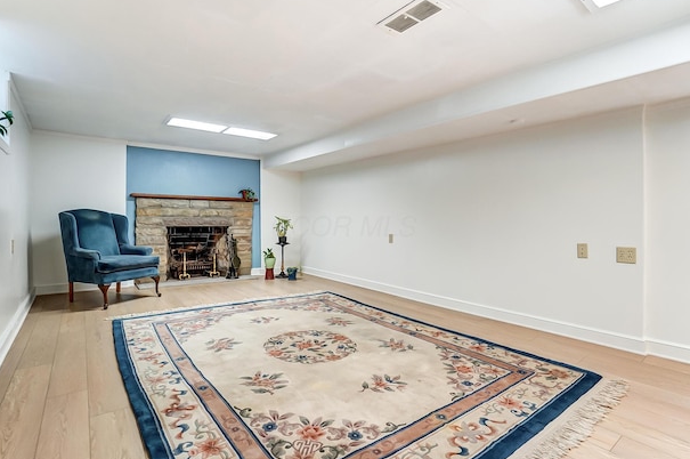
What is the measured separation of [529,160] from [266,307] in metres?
3.13

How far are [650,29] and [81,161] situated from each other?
20.1ft

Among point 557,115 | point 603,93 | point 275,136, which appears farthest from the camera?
point 275,136

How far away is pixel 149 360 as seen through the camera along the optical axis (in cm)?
249

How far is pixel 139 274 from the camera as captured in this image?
4283mm

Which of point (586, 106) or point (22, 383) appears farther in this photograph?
point (586, 106)

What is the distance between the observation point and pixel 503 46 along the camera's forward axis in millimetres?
2359

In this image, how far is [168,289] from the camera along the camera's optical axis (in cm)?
502

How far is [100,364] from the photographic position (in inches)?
95.5

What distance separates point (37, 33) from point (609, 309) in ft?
15.0

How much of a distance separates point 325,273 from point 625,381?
443 centimetres

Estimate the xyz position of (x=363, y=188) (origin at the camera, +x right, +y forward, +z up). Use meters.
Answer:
(0.28, 5.37, 0.62)

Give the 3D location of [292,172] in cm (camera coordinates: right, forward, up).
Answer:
(-101, 680, 109)

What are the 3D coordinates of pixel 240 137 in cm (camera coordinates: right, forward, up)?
(-147, 495, 129)

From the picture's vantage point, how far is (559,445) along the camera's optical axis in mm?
1585

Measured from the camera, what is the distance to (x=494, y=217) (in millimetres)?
3712

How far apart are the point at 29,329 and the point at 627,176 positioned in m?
5.23

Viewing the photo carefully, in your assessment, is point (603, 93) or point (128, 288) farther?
point (128, 288)

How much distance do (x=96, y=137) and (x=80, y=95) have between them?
1933 millimetres

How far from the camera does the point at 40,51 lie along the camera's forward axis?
2.46 m

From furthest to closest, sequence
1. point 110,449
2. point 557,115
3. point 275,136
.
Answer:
point 275,136 > point 557,115 > point 110,449

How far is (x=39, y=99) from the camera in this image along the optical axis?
11.1 feet
